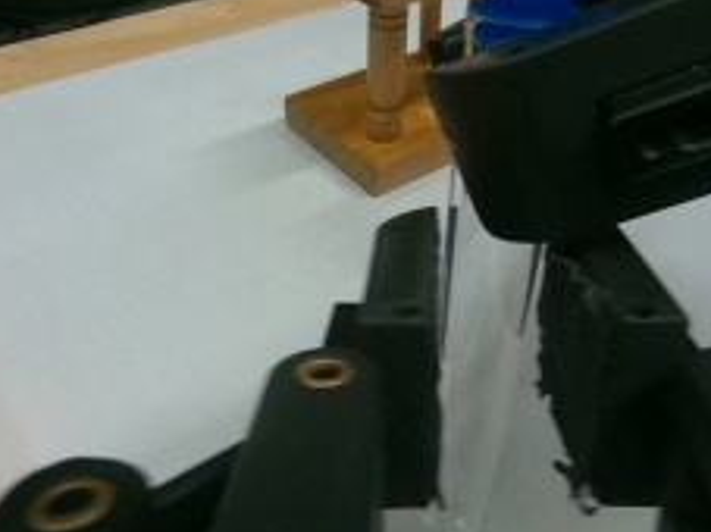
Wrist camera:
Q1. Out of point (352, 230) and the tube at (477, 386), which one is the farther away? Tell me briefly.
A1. point (352, 230)

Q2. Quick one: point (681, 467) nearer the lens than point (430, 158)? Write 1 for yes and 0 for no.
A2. 1

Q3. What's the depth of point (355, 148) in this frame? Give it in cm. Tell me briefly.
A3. About 27.3cm from the camera.

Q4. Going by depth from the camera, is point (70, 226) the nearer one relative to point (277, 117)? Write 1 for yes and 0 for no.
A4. 1

